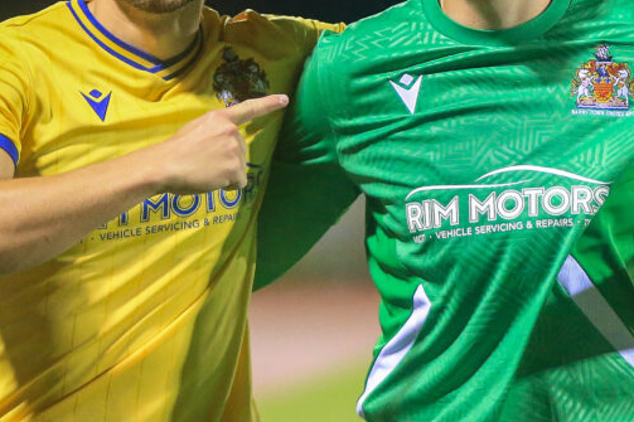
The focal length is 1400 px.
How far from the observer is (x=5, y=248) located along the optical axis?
2747mm

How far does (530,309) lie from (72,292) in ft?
3.42

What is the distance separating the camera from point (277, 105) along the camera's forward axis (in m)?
3.24

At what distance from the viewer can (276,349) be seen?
15.2m

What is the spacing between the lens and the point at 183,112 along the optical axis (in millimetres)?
3332

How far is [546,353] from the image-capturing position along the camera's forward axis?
10.5 feet

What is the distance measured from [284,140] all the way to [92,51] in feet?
1.92

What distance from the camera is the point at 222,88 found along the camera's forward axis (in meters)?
3.46

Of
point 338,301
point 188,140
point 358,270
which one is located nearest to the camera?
point 188,140

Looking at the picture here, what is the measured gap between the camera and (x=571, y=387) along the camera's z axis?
10.5ft

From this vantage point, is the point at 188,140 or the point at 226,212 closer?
the point at 188,140

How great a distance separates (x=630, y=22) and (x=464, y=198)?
624mm

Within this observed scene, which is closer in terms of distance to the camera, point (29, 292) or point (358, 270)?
point (29, 292)

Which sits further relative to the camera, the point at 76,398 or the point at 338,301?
the point at 338,301

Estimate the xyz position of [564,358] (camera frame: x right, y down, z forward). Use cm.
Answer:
(57, 34, 321)

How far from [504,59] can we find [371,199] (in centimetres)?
48

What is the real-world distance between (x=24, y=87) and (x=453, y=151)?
992 millimetres

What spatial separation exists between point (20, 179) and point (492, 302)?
1090mm

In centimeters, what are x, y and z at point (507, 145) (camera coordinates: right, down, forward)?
(44, -15, 323)

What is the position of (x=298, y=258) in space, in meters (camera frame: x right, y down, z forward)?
(-0.05, 0.14, 4.06)

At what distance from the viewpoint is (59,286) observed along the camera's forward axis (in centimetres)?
324

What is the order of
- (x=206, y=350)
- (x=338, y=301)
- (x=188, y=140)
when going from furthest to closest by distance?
(x=338, y=301), (x=206, y=350), (x=188, y=140)

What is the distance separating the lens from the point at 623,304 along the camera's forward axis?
324 centimetres
